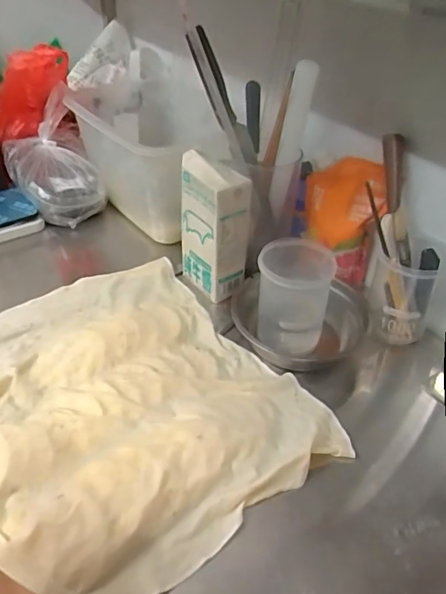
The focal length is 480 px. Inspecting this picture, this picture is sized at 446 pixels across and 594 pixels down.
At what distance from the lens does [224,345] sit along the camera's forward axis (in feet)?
2.189

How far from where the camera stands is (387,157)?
23.95 inches

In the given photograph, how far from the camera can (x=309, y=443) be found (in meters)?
0.527

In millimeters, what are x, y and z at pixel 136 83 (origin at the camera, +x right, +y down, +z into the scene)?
(-183, -453, 1006)

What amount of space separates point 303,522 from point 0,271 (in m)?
0.741

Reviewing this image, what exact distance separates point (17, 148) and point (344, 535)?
2.892ft

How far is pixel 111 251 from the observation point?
2.995 ft

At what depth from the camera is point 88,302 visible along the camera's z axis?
740 millimetres

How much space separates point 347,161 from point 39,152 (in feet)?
2.015

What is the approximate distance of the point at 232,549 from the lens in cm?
46.0

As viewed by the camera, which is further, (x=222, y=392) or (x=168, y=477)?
(x=222, y=392)

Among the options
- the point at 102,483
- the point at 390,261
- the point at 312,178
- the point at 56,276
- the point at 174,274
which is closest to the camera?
the point at 102,483

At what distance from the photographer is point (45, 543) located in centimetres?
43.7

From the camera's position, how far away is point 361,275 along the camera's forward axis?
2.597 feet

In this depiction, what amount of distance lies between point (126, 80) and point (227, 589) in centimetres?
96.3

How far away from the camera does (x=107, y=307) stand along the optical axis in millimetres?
734

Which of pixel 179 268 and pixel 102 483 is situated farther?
pixel 179 268

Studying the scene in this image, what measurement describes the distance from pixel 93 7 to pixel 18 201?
61.5cm

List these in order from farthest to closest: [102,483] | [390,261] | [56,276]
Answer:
[56,276] → [390,261] → [102,483]

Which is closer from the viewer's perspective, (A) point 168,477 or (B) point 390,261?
(A) point 168,477

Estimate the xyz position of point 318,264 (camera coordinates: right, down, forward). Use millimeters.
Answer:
(129, -44, 645)

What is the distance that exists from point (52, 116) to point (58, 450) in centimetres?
69.7

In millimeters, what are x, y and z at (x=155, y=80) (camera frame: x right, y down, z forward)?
(-144, -467, 1022)
